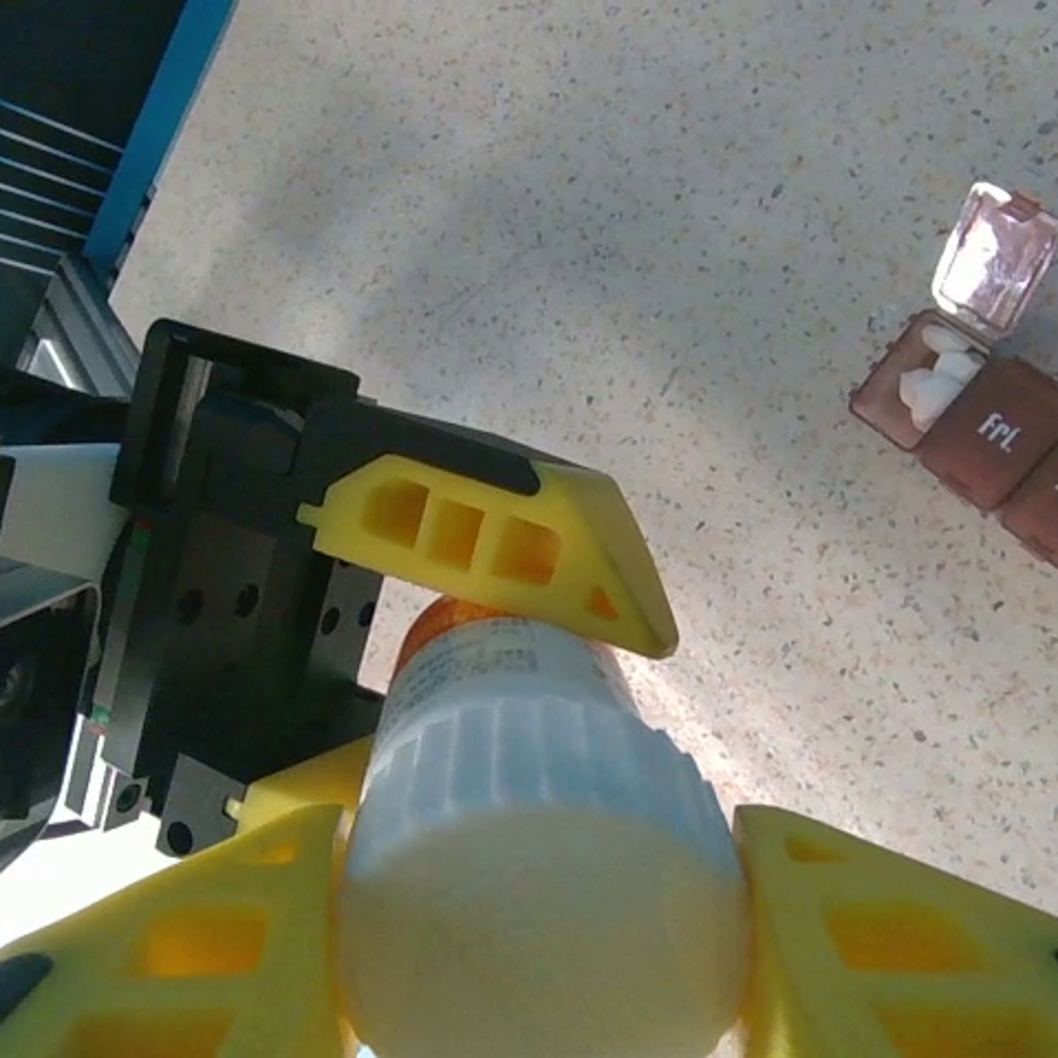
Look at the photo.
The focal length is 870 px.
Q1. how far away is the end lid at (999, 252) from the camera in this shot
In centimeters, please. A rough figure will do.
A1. About 23 centimeters.

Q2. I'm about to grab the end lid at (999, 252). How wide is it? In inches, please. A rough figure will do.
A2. 1 inch or so.

